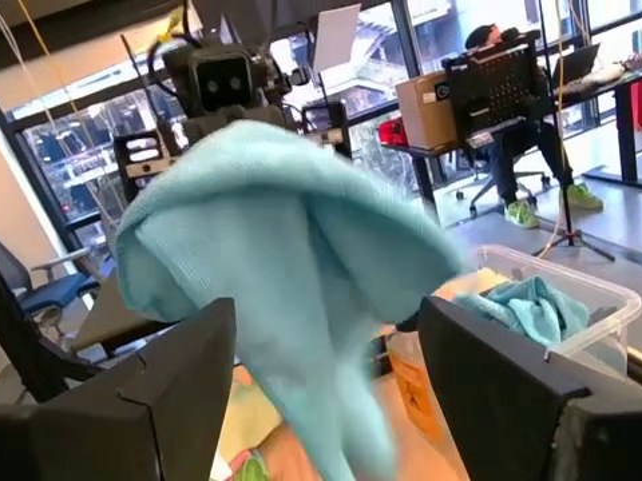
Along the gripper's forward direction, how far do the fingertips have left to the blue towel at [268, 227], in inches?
approximately 1.9 in

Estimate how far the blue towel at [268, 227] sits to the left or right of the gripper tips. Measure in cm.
left: 1.9 cm

